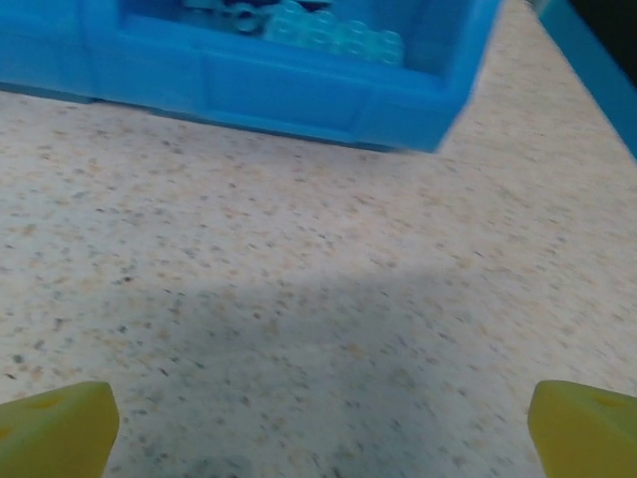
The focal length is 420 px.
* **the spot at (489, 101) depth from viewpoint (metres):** 0.281
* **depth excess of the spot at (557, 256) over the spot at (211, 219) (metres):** 0.035
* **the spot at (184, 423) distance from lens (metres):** 0.140
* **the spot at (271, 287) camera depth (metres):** 0.173
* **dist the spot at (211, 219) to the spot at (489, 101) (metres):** 0.206
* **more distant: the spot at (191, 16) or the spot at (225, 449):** spot at (191, 16)
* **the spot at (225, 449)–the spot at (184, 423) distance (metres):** 0.016
